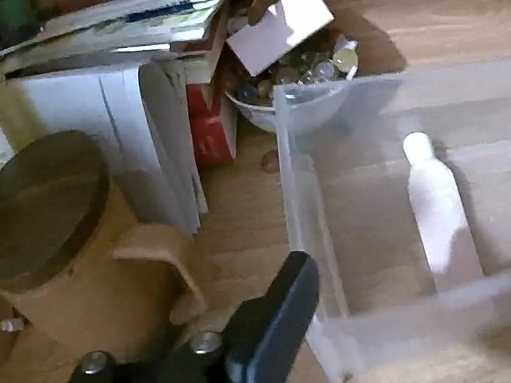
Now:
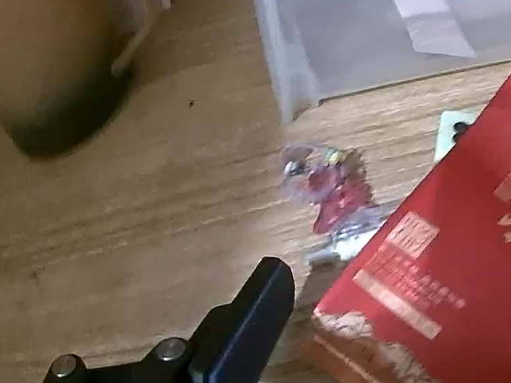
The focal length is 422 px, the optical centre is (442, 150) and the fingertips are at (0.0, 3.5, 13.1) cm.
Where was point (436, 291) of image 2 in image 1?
out of view
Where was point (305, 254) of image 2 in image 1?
out of view
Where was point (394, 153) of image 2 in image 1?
out of view
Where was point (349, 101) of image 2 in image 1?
[389, 367]
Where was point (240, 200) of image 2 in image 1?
out of view
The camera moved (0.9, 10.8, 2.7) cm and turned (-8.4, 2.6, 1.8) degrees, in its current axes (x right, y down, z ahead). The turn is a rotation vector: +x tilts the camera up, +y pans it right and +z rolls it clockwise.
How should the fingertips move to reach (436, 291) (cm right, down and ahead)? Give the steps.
Match in image 1: out of view, so can't triangulate
Depth by eye ≈ 10.2 cm
Right of the camera ≈ -0.1 cm
Down from the camera ≈ 3.6 cm
From the fingertips = (right, down, depth) − fingertips = (-0.1, 3.6, 10.2) − (0.0, 3.5, 13.1) = (-0.1, 0.1, -2.9) cm
Between the fingers? maybe
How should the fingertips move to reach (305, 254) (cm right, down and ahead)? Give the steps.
Match in image 1: out of view, so can't triangulate
Depth by eye ≈ 13.8 cm
Right of the camera ≈ -4.7 cm
Down from the camera ≈ 3.6 cm
From the fingertips = (right, down, depth) − fingertips = (-4.7, 3.6, 13.8) − (0.0, 3.5, 13.1) = (-4.7, 0.1, 0.7) cm
Between the fingers? maybe
